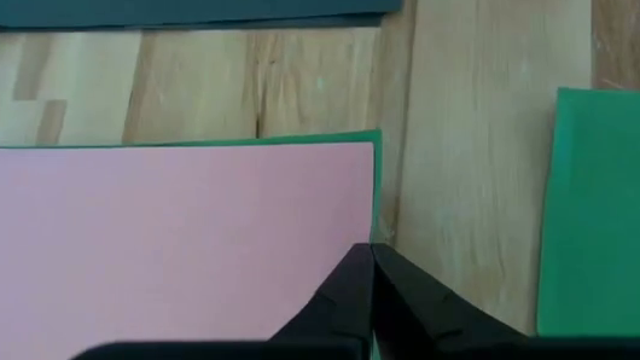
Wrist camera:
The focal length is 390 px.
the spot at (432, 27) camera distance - 173 mm.
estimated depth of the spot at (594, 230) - 138 mm.
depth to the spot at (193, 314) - 179 mm.
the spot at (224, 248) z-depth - 181 mm.
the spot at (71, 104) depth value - 231 mm.
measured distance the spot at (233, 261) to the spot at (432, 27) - 137 mm.
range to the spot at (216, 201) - 187 mm.
